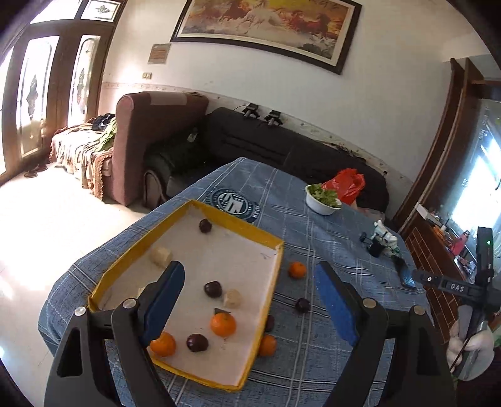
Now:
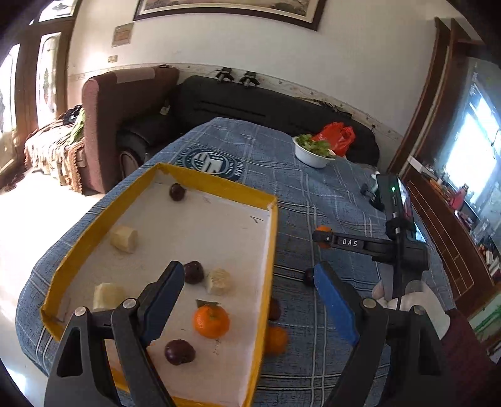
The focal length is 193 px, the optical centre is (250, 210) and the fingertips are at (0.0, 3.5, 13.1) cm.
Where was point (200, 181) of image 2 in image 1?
[223, 219]
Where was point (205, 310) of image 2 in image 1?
[220, 315]
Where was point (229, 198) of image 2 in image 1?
[245, 236]
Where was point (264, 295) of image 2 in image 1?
[263, 312]
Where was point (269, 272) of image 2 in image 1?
[270, 297]
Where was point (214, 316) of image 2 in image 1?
[227, 320]
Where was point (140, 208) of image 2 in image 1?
[175, 233]
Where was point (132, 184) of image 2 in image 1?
[170, 214]
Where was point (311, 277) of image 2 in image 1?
[302, 304]
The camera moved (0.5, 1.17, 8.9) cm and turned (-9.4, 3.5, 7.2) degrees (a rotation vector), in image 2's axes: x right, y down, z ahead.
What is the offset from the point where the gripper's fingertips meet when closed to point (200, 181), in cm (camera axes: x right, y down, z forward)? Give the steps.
In image 1: (223, 219)
Lens distortion: too large to triangulate
Depth ≈ 33.2 cm
Right of the camera ≈ -8.8 cm
Down from the camera ≈ -5.1 cm
Offset = (right, down, depth) − fingertips = (-8.8, -5.1, 33.2) − (0.0, 3.5, 13.1) = (-8.8, -8.6, 20.1) cm
Between the fingers? no
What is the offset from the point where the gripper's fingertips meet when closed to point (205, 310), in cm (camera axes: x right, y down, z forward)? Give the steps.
In image 1: (220, 315)
Lens distortion: too large to triangulate
Depth ≈ 16.7 cm
Right of the camera ≈ -4.3 cm
Down from the camera ≈ 9.7 cm
Offset = (right, down, depth) − fingertips = (-4.3, 9.7, 16.7) − (0.0, 3.5, 13.1) = (-4.3, 6.2, 3.6) cm
Between the fingers? no
